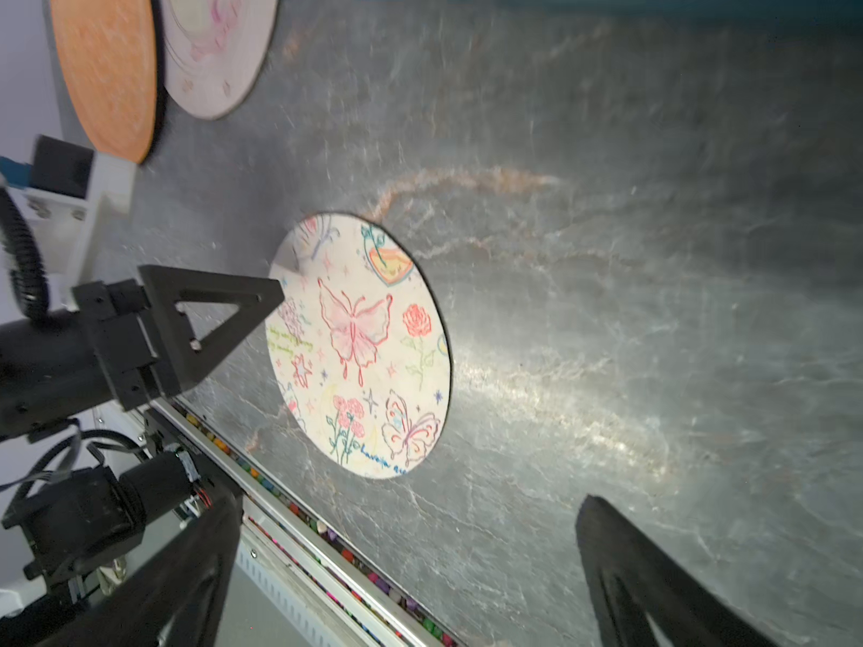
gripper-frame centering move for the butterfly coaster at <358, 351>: 0.033 meters left; 0.044 meters down
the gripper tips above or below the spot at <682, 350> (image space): below
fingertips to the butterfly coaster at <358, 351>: 0.162 meters
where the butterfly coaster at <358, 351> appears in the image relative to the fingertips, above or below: above
